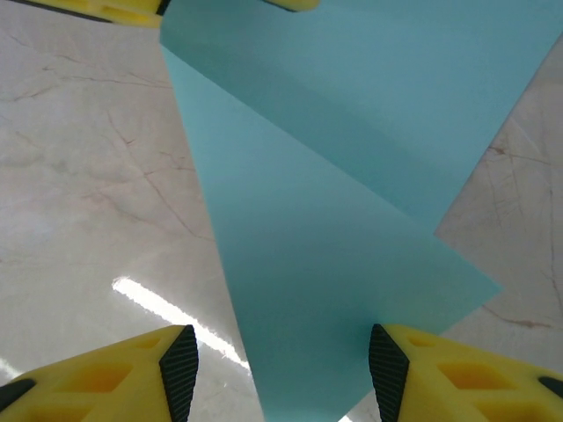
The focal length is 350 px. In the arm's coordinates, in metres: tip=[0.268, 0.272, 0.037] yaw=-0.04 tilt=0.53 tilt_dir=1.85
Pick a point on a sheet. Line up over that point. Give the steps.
Sheet: at (352, 176)
Going straight down, the gripper lands at: (296, 318)
Error right in the image ≈ 0.020 m
Error up in the image ≈ 0.048 m
Image right, in the arm's axes = (cos(yaw), sin(yaw)) = (cos(-0.04), sin(-0.04)) = (0.999, -0.040)
Image up, in the arm's axes = (-sin(yaw), cos(yaw)) = (0.040, 0.999)
Move = error right × image right + error up × image up = 0.020 × (0.999, -0.040) + 0.048 × (0.040, 0.999) = (0.022, 0.047) m
New position = tip + move = (0.268, 0.272) + (0.022, 0.047) = (0.290, 0.319) m
Length of the move = √(0.022² + 0.047²) = 0.052 m
Lined up to begin with (within 0.02 m)? 0.052 ≥ 0.02, so no
